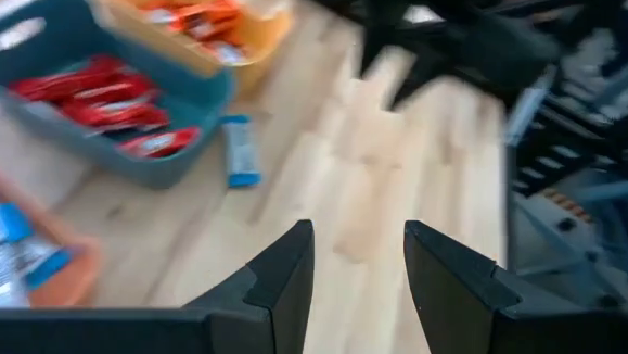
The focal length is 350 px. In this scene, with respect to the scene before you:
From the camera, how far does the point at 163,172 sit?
32.1cm

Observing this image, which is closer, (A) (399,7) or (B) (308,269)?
(B) (308,269)

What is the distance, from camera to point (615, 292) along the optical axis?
1.430 meters

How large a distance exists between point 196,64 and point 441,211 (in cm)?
35.7

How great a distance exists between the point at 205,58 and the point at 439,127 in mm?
369

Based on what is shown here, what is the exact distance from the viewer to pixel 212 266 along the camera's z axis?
346mm

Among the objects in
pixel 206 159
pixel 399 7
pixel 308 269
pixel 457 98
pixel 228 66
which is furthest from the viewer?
pixel 457 98

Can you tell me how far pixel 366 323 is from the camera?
1.191 ft

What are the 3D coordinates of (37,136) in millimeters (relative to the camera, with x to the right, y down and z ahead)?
(-270, -40, 351)

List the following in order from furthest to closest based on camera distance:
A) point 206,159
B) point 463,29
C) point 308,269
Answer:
point 206,159, point 463,29, point 308,269

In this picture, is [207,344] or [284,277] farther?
[284,277]

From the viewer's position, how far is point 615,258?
1140 mm

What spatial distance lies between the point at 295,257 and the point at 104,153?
0.296 m

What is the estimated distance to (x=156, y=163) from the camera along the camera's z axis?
299 mm

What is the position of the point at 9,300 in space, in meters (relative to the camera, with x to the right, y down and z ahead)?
(-0.226, 0.091, 0.268)

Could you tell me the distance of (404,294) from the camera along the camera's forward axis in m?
0.391

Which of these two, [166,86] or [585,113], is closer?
[166,86]

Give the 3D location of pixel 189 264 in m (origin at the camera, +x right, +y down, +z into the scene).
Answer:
(-0.119, 0.083, 0.340)

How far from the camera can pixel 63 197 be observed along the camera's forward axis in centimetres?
33.7

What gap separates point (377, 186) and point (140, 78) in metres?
0.311

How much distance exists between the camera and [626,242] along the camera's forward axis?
1.085 meters

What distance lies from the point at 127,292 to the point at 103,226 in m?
0.068

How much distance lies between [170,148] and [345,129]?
232mm
